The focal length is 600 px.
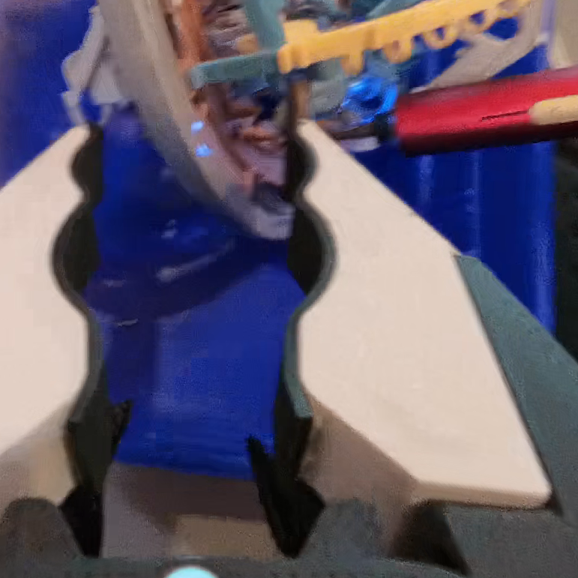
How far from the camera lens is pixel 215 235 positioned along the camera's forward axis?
25.9 centimetres

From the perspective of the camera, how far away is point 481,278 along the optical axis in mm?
95

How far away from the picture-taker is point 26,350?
0.075m

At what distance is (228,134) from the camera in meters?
0.154

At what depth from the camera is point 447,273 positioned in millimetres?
94

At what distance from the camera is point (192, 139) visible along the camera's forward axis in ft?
0.434

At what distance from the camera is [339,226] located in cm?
10.1
